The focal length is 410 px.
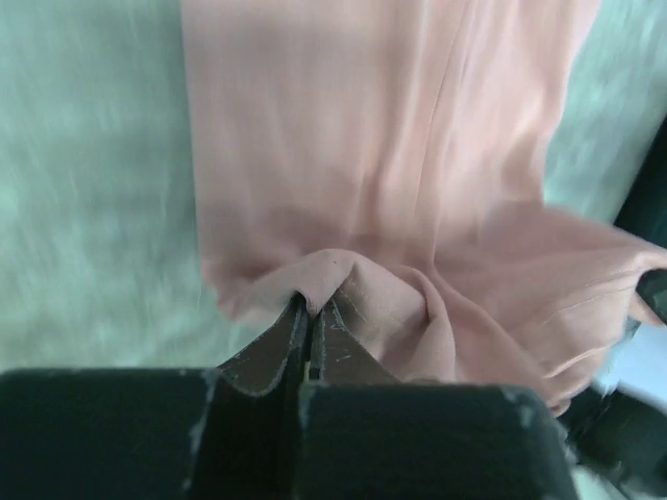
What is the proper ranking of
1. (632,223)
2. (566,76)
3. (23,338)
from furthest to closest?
(632,223)
(566,76)
(23,338)

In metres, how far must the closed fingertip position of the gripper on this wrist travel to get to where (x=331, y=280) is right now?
0.014

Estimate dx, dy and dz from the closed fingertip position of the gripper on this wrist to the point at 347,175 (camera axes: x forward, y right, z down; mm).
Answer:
(47, 13, -55)

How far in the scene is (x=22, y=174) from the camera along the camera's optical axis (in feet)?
0.445

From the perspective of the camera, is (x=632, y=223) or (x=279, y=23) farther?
(x=632, y=223)

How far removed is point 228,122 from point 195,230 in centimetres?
4.9

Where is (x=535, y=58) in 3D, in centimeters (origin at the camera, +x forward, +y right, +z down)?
(22.4, 11.3, -10.8)

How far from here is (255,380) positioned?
0.235 feet

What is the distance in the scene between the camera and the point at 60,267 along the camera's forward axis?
0.156 m

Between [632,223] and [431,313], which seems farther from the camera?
[632,223]

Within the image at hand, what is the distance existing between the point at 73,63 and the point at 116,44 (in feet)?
0.048

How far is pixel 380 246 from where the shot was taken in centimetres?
22.3

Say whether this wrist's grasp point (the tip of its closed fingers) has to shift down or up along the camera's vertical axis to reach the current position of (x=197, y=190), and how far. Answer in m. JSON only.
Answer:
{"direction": "up", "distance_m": 0.043}

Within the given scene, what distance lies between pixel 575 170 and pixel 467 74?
169 millimetres

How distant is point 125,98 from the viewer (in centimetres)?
14.1

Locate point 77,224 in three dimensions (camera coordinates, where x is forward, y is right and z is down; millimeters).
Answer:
(152, -96, -11)

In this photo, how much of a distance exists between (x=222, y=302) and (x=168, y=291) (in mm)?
25

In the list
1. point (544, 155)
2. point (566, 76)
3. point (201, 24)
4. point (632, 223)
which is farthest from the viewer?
point (632, 223)

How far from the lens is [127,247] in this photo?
166 mm

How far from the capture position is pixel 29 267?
151mm

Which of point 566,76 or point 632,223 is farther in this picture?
point 632,223

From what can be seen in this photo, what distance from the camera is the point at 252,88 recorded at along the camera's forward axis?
159mm

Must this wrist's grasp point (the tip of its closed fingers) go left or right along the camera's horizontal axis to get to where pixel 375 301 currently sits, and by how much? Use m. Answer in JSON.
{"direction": "right", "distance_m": 0.024}

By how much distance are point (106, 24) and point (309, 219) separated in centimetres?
10.8

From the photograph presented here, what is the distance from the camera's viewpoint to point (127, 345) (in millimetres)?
187

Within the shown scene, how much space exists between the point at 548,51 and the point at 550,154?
86 mm

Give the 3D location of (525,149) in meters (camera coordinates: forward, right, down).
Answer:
(0.254, 0.122, -0.065)
